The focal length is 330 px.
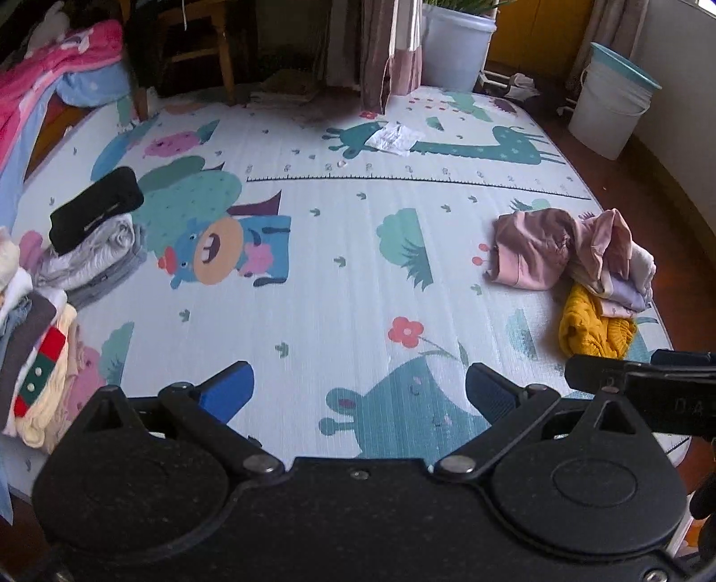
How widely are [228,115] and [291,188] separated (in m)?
0.485

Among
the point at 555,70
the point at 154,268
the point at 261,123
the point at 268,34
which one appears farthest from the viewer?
the point at 555,70

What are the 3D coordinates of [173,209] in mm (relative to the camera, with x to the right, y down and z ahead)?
(-428, -185, 666)

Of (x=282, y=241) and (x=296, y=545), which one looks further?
(x=282, y=241)

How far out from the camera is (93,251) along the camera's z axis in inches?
17.43

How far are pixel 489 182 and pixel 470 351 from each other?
0.490m

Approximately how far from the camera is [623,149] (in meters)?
1.060

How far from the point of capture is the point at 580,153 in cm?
100.1

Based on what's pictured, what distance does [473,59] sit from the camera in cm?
104.4

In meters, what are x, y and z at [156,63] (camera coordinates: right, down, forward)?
(-0.694, -0.775, 0.784)

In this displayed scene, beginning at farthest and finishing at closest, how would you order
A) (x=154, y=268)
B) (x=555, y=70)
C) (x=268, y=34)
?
(x=555, y=70) → (x=268, y=34) → (x=154, y=268)

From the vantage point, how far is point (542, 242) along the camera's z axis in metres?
0.594

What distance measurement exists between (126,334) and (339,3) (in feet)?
3.263

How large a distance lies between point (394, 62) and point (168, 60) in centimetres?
77.2

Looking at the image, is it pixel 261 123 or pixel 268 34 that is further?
pixel 268 34

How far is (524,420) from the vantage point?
0.075 metres

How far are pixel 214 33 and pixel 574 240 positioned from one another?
118.7cm

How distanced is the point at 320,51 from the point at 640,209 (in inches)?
48.79

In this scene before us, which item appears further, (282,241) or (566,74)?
(566,74)

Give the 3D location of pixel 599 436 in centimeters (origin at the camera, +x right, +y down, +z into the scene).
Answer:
(5.8, 3.5, 6.0)

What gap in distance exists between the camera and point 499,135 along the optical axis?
95.8 centimetres

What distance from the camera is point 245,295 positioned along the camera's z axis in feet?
1.818

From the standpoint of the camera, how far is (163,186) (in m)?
0.715
